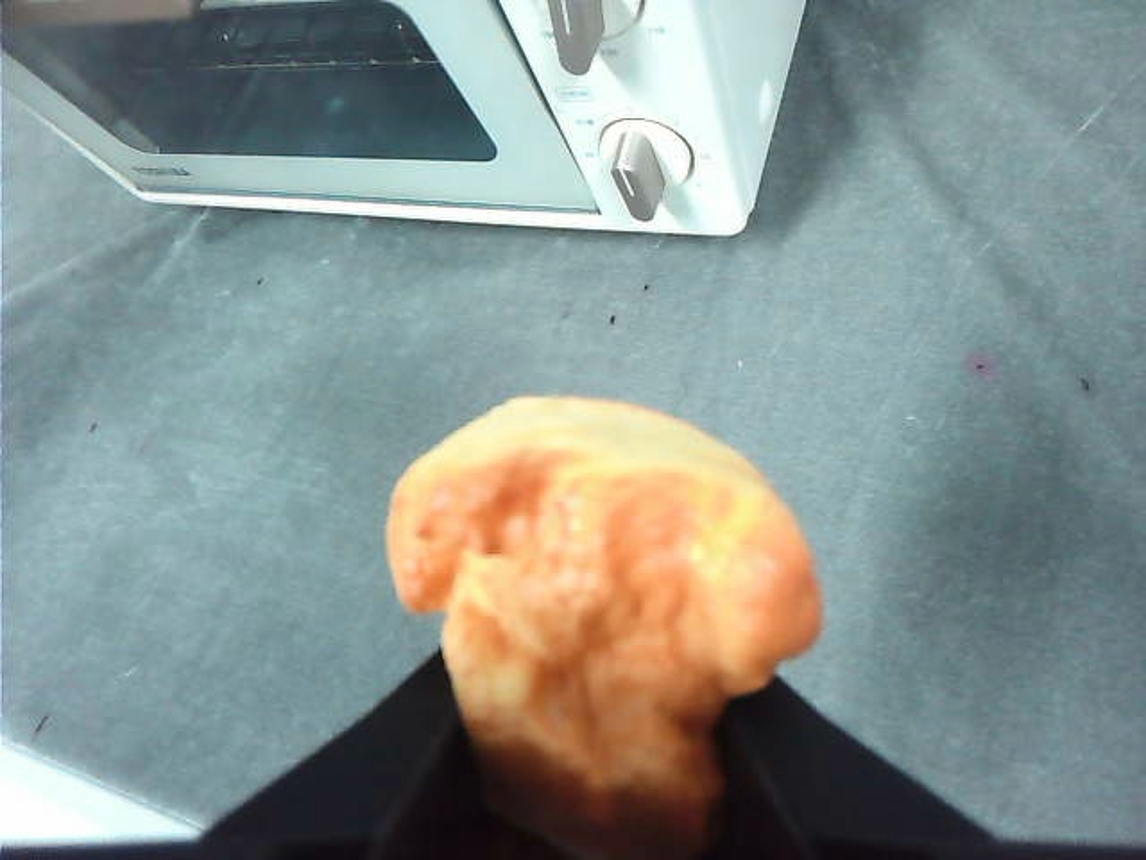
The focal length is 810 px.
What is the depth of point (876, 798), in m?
0.071
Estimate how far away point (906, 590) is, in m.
0.292
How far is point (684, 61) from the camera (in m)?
0.254
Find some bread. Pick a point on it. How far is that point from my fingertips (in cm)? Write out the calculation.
Where the fingertips would meet: pixel (593, 621), depth ≈ 12.3 cm
Bread: pixel (600, 592), depth ≈ 7.9 cm
Forward = object depth - fingertip depth = 7.9 - 12.3 = -4.4 cm
Right of the fingertips ≈ 0.0 cm
Down from the fingertips ≈ -1.4 cm
Total distance = sqrt(forward^2 + right^2 + down^2) = sqrt((-4.4)^2 + 0.0^2 + (-1.4)^2) = 4.6 cm
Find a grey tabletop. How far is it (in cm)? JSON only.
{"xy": [932, 448], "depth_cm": 30.8}
